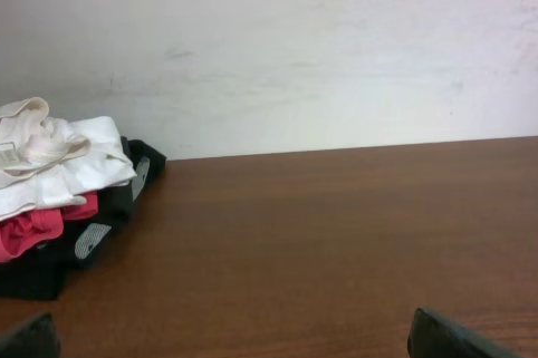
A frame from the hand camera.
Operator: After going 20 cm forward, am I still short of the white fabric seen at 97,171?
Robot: Yep.
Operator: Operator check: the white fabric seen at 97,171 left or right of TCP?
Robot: Left, no doubt.
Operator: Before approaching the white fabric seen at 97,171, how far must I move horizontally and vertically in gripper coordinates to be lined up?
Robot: Go 14.7 cm to the left and 6.7 cm down.
